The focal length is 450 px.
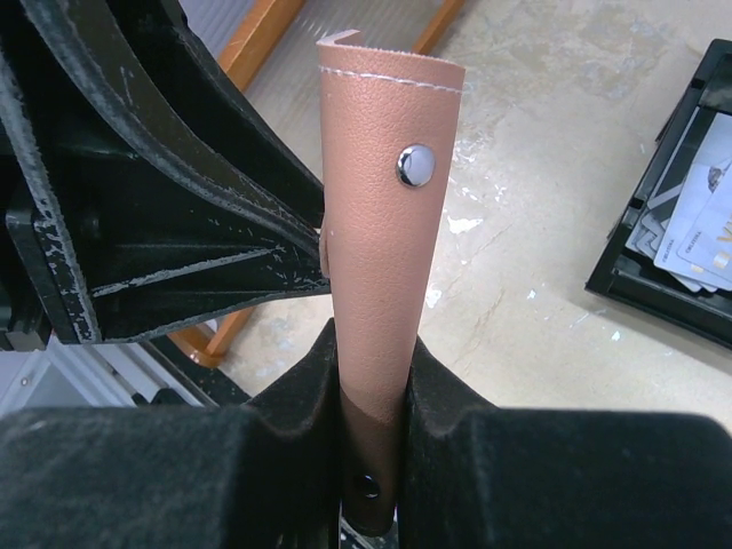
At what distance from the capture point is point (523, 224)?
0.391 meters

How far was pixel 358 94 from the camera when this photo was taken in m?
0.067

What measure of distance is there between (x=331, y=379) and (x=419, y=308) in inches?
0.99

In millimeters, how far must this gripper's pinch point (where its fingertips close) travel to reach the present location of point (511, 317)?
261

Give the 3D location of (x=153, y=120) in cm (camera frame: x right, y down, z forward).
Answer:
(-4.2, -3.1, 8.6)

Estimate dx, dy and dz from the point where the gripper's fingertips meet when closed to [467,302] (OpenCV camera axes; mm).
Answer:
(83, 3, 246)

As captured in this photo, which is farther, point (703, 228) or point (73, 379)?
point (73, 379)

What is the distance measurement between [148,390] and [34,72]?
0.477 metres

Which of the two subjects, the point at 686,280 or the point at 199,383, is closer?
the point at 686,280

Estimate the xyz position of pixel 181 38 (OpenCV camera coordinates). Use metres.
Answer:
(-0.051, -0.064, 0.118)

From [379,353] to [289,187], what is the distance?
96 mm

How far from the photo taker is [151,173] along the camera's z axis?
0.330 ft

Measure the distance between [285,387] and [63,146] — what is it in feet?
0.205

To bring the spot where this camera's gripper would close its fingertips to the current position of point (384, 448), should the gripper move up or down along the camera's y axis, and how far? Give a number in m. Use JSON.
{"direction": "down", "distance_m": 0.020}

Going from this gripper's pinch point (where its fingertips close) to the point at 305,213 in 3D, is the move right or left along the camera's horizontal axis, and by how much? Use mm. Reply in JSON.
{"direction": "left", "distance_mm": 25}

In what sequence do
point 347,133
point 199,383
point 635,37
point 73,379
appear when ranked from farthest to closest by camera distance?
point 73,379
point 199,383
point 635,37
point 347,133

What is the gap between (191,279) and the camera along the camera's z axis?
0.432ft

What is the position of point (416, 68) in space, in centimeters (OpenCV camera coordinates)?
(0.6, -3.1, 6.5)

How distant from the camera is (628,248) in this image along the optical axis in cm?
34.1

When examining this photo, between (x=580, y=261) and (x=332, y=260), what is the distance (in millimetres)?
339

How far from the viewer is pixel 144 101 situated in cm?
8.4

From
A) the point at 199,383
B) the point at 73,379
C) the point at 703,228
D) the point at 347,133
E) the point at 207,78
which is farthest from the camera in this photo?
the point at 73,379

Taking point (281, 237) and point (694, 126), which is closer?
point (281, 237)

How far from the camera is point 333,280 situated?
3.37 inches

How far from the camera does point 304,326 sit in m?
0.441

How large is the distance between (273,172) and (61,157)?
0.076 m

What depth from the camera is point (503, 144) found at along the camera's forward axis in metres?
0.409
